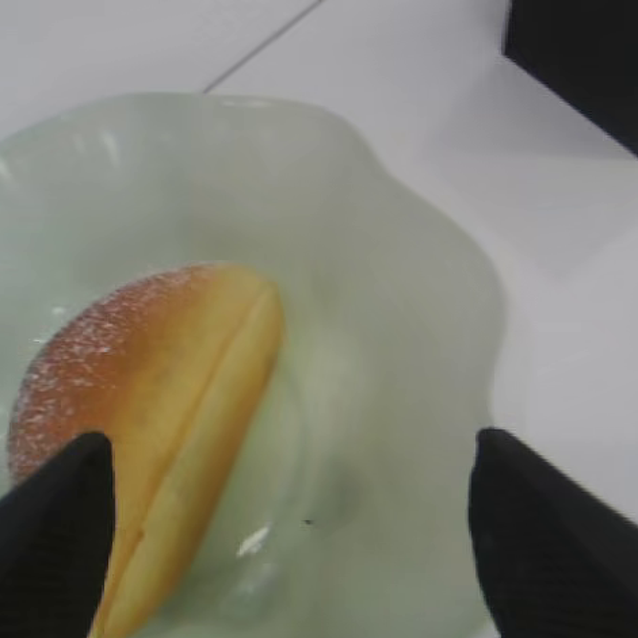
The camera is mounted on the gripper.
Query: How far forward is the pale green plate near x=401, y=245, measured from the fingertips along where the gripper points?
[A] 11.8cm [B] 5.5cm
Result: [A] 11.8cm
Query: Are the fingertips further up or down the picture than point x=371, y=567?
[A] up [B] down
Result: [A] up
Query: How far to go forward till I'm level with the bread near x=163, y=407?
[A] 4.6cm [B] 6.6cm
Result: [B] 6.6cm
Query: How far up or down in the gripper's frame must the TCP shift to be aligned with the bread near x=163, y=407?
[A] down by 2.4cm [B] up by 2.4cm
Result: [A] down by 2.4cm
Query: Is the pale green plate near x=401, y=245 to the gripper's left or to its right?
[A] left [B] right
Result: [B] right
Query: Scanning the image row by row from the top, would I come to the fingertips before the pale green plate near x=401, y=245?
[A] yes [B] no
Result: [B] no
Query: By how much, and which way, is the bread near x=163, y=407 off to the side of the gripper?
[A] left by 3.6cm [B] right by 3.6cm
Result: [A] left by 3.6cm
